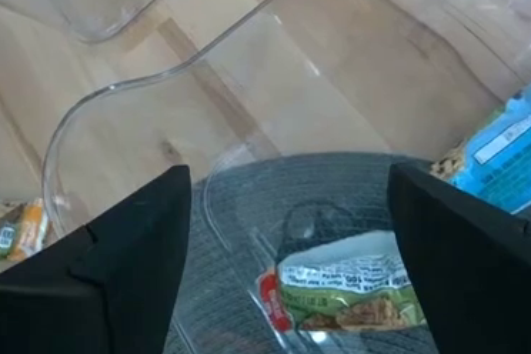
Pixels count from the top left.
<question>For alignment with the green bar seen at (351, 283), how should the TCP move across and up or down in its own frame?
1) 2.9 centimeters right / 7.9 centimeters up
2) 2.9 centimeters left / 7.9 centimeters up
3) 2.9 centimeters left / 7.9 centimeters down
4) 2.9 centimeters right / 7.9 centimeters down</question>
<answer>4)</answer>
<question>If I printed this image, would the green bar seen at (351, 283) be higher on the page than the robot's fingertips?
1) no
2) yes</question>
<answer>1)</answer>
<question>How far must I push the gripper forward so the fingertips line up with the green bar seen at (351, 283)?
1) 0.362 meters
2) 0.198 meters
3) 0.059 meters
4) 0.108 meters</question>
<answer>3)</answer>
